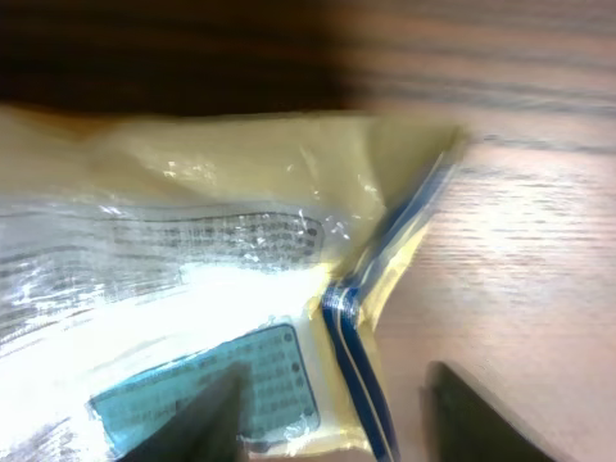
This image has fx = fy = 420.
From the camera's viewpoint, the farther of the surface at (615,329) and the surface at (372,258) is the surface at (615,329).
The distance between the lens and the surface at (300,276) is 11.6 centimeters.
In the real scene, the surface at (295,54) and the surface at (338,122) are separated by 1.9 centimeters, point to point.
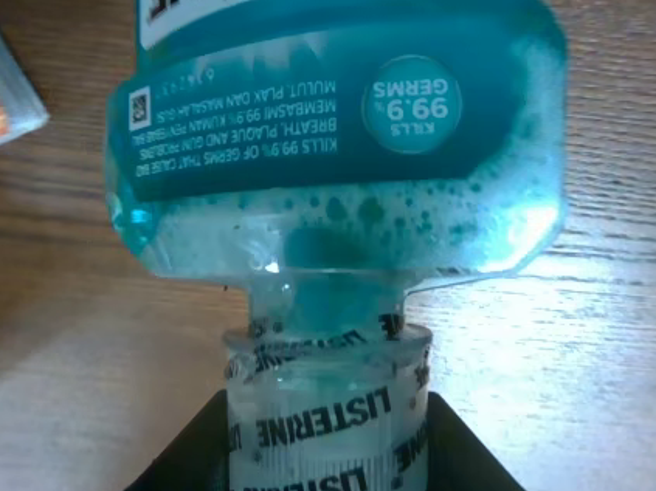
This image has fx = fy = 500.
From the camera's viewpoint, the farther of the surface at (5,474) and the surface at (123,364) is the surface at (5,474).
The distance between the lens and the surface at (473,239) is 6.6 centimeters.
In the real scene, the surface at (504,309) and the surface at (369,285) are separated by 13.9 centimeters, point to point.
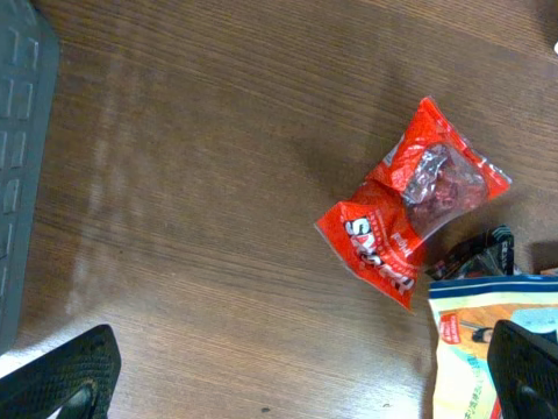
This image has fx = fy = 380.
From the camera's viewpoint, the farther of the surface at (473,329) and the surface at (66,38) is the surface at (66,38).
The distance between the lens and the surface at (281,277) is 35.4 centimeters.
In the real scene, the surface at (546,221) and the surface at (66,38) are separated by 45.7 centimeters, point to point.
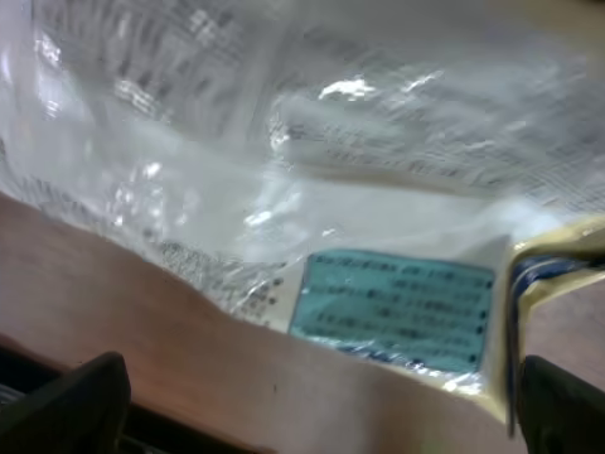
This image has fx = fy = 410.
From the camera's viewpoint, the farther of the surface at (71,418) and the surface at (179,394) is the surface at (179,394).
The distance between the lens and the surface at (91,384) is 8.2 centimeters.
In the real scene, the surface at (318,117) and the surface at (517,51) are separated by 5.4 centimeters, point to point.
